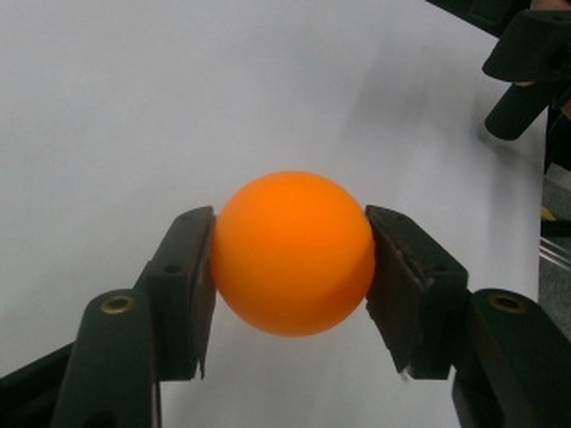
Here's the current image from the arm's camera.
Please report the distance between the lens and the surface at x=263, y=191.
approximately 7.8 centimeters
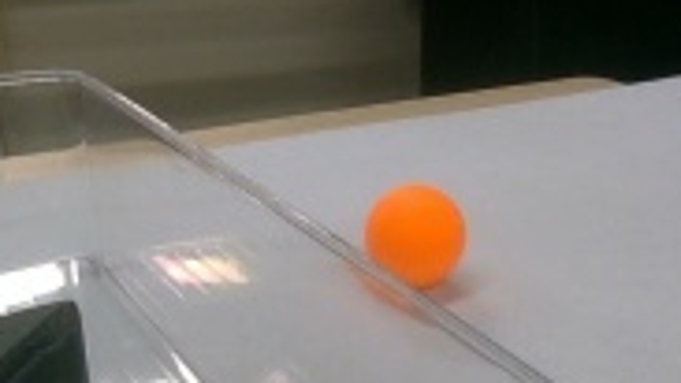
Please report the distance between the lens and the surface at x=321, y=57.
approximately 178.5 centimeters
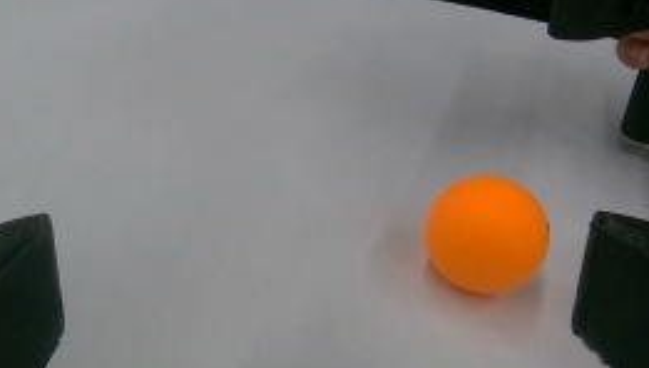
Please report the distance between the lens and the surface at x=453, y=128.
approximately 29.3 centimeters
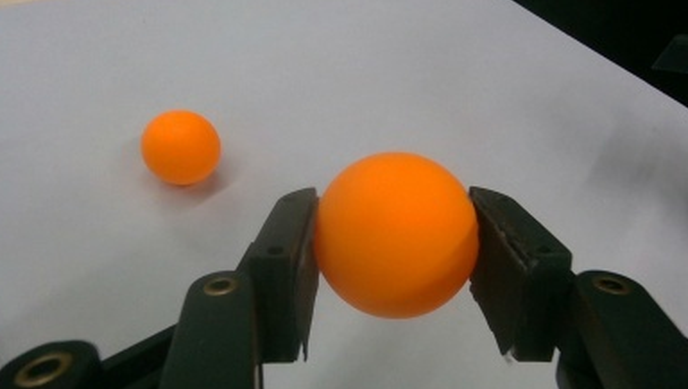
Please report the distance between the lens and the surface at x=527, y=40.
approximately 43.1 centimeters
